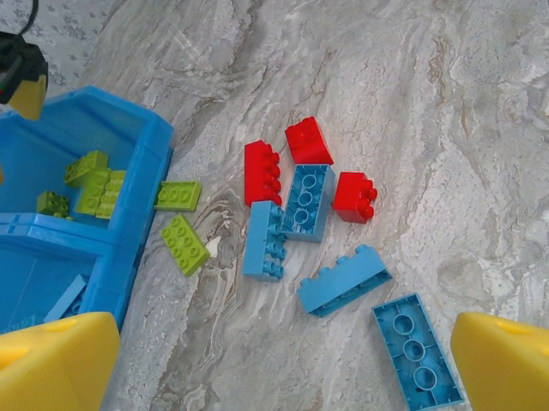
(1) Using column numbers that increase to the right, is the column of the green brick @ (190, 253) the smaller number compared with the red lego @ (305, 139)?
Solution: Yes
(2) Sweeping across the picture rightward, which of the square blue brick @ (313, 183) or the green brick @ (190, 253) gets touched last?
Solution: The square blue brick
